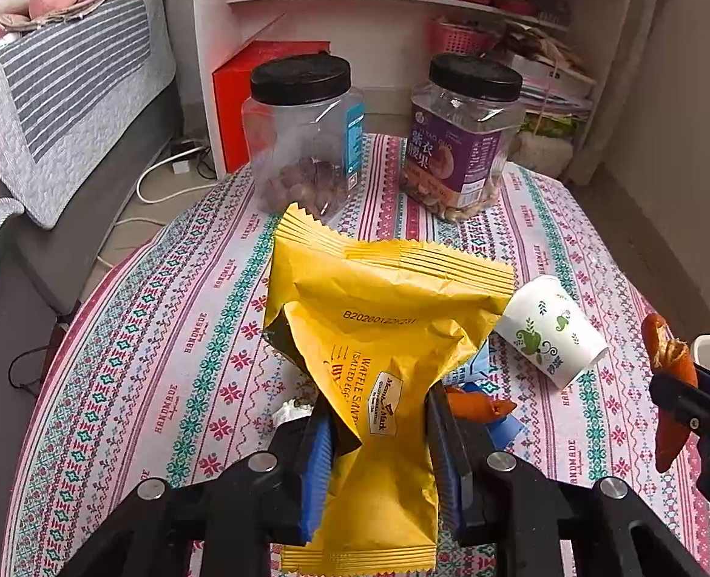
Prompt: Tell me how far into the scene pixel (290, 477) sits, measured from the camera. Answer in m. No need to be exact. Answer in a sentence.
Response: Pixel (290, 477) has a depth from the camera of 0.08 metres.

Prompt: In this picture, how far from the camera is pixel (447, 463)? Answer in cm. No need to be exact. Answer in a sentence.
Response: In camera coordinates, pixel (447, 463) has a depth of 8 centimetres.

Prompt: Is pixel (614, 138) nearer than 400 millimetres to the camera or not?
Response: No

